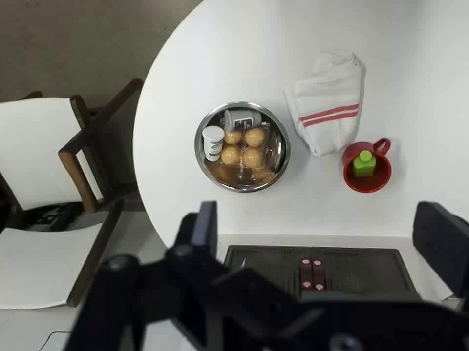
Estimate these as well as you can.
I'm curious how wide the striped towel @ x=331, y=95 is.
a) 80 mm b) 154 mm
b) 154 mm
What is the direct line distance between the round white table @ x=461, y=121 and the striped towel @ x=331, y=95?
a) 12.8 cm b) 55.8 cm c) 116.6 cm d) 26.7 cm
d) 26.7 cm
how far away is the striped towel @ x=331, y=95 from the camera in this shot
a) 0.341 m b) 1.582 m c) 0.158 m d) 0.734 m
d) 0.734 m
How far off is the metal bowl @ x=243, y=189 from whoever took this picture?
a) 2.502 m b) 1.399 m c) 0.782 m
c) 0.782 m
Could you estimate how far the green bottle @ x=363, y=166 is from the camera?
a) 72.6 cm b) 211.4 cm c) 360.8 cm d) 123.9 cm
a) 72.6 cm
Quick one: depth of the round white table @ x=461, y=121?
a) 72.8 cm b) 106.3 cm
a) 72.8 cm
